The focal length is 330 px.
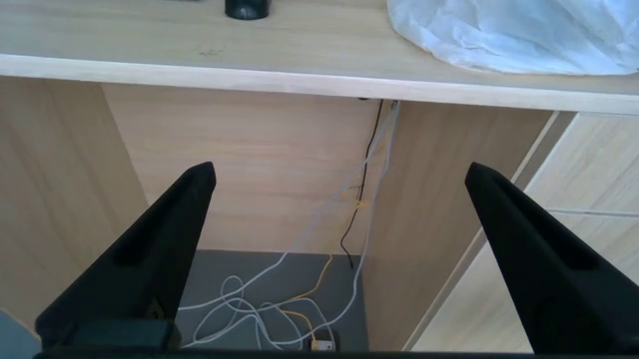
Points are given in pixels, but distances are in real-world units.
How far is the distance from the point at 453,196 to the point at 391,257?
1.252 ft

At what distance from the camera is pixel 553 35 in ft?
0.999

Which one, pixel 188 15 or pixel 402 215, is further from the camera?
pixel 402 215

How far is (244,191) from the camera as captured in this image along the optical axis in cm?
111.8

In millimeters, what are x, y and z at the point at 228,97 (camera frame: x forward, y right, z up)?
(879, -246, 240)

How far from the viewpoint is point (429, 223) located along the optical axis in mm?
663

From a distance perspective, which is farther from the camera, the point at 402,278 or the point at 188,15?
the point at 402,278

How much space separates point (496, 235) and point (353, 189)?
38.91 inches

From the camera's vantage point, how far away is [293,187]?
1102mm

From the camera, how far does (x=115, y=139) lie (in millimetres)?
930

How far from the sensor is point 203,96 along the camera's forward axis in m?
0.877

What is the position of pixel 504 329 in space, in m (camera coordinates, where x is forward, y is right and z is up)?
(0.664, 0.371, -0.287)

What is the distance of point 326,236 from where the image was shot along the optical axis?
128.1cm

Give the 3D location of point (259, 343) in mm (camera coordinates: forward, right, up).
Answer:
(1112, -206, -528)

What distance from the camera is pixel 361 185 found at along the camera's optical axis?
107.6cm

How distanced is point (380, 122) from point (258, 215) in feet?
1.845

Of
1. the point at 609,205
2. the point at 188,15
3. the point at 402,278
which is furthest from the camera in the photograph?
the point at 402,278

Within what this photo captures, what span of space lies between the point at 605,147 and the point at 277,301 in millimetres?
1069

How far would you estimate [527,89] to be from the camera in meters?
0.310

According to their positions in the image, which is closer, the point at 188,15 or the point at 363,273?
the point at 188,15

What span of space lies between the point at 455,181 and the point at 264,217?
0.790 metres

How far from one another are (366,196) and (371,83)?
2.675 ft

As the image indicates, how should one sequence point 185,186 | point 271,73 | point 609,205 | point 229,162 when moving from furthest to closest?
point 229,162 → point 609,205 → point 271,73 → point 185,186
